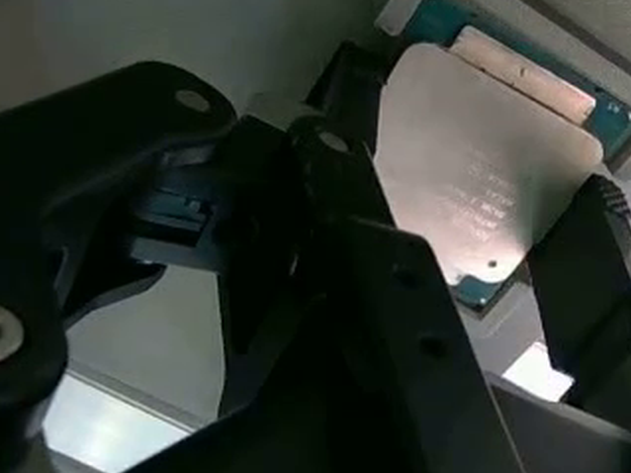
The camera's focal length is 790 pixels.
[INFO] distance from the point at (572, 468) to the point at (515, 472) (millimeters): 16
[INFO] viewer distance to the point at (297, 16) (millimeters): 147
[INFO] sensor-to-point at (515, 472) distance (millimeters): 71
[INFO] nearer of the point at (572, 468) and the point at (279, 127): point at (572, 468)
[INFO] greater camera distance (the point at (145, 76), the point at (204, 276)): point at (204, 276)
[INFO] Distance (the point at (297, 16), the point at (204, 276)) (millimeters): 66
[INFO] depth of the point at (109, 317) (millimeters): 193
